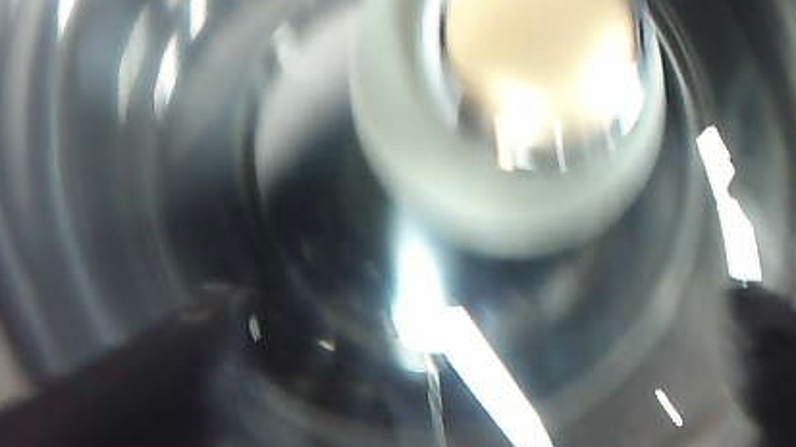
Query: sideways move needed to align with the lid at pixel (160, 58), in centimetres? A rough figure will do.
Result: left: 9 cm
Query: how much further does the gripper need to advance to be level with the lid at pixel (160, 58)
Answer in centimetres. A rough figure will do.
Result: around 13 cm
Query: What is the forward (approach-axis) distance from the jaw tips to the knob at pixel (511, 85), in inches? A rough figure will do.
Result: around 2 in
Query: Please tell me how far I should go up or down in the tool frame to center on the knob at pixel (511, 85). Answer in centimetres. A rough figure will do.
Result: up: 2 cm
